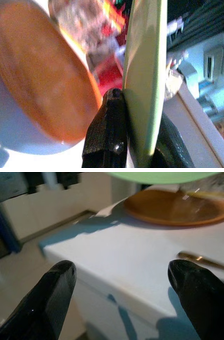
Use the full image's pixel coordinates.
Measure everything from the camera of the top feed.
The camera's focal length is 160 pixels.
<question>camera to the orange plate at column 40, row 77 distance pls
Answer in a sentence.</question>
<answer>The depth is 19.8 cm.</answer>
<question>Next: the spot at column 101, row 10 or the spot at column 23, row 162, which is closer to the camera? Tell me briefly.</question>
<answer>Looks like the spot at column 23, row 162.</answer>
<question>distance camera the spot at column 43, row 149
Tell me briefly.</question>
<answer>15.5 cm.</answer>
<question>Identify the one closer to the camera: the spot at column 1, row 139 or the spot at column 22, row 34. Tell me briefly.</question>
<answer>Should be the spot at column 1, row 139.</answer>
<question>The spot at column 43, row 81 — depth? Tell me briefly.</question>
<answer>Somewhere near 20.0 cm.</answer>
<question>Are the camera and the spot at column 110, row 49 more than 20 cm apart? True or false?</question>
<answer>True.</answer>
